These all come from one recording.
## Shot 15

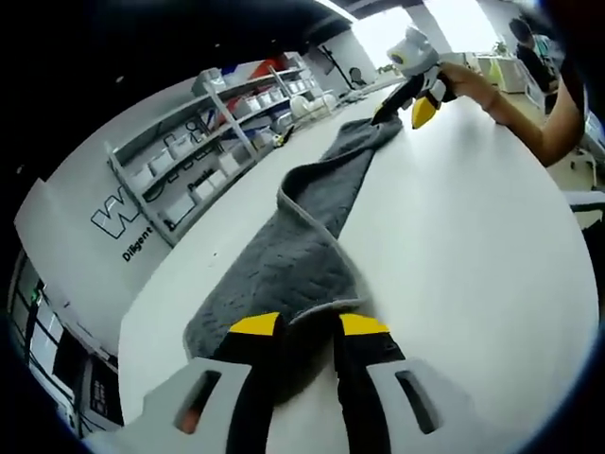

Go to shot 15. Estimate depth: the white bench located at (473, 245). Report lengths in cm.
12.5 cm.
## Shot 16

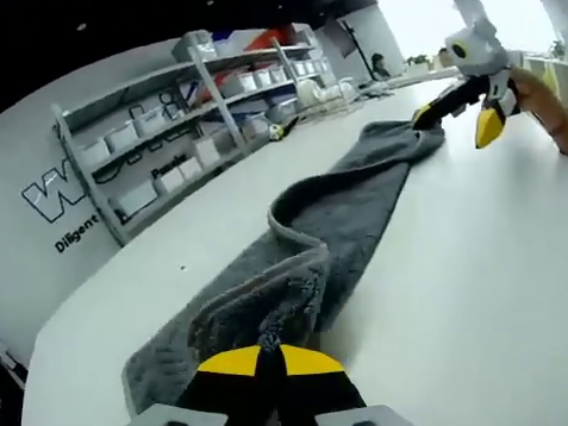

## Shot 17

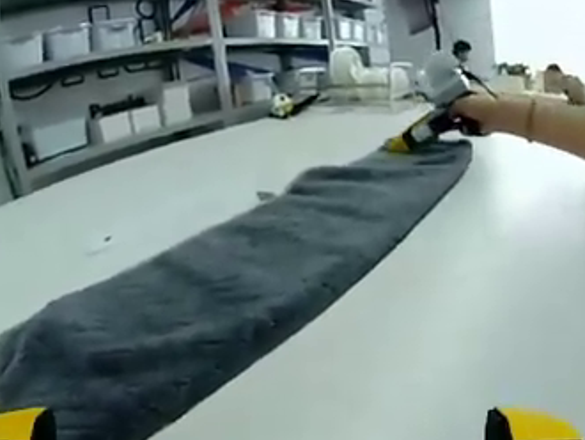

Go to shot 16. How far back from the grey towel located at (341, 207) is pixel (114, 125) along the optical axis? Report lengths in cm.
183.8 cm.
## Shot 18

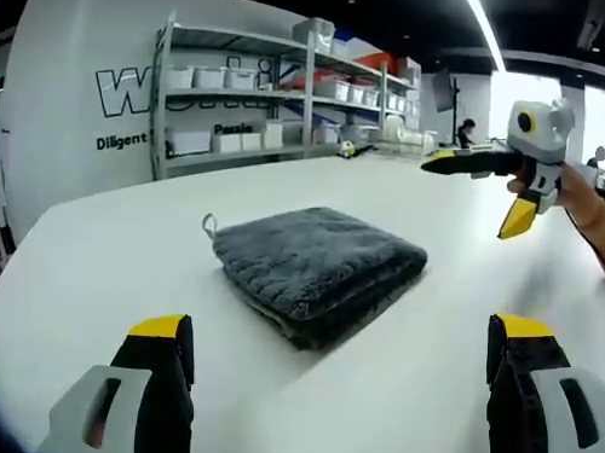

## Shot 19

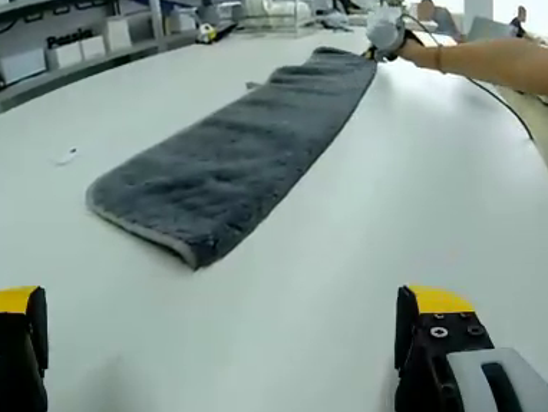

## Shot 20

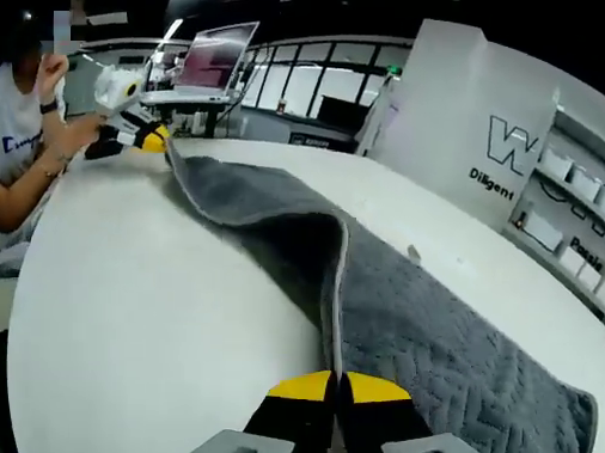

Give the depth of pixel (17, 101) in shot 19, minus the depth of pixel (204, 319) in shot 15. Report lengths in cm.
141.1 cm.
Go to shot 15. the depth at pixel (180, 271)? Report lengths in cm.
48.7 cm.
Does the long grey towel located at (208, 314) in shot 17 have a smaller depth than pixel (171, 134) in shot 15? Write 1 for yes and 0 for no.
1
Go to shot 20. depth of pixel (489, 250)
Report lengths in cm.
52.0 cm.
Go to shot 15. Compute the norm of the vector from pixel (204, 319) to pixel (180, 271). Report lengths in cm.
34.0 cm.
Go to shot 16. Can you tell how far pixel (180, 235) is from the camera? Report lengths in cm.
57.7 cm.
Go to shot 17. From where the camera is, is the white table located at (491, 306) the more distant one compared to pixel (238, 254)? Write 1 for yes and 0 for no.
0
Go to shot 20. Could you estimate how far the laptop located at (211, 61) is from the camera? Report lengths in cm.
62.5 cm.
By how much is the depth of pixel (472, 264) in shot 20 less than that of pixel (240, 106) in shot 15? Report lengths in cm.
218.6 cm.
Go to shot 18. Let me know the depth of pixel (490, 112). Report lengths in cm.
413.4 cm.
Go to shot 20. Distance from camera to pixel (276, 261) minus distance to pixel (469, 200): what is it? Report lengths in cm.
-191.4 cm.
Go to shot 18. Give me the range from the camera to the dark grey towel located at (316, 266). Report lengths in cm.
20.1 cm.
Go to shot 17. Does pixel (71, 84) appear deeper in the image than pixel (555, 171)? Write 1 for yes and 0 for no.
1
